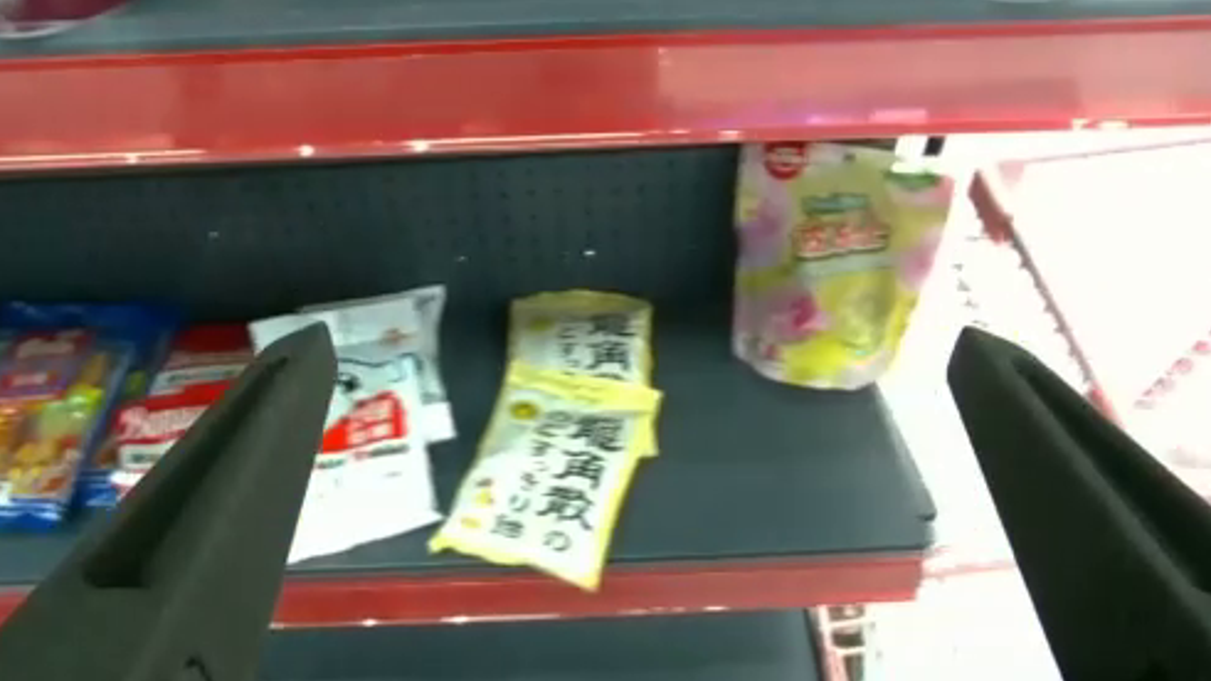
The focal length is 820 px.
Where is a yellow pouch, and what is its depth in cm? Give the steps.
Position in the image: (568, 430)
Endpoints: (479, 448), (621, 497)
Size in the image = √((621 - 479)² + (497 - 448)²) = 150 px
Actual size ≈ 12.3 cm
Depth = focal length × actual size / size in the image = 820 × 12.3 / 150 = 67.2 cm
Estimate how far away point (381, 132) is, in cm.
32.0
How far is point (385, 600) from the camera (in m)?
0.62
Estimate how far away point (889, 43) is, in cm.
31.0
